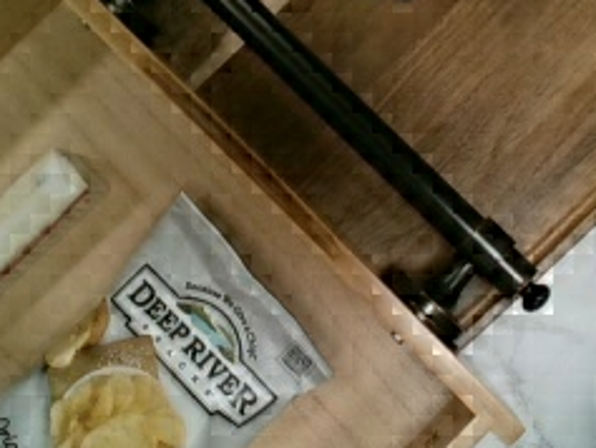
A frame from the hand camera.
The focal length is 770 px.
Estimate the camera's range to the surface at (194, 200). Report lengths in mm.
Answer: 454 mm
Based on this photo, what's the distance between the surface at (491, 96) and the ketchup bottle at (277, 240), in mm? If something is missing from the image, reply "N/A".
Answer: N/A
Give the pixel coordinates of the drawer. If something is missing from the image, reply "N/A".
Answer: (79, 220)
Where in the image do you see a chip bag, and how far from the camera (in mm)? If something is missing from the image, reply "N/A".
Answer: (169, 383), 410 mm
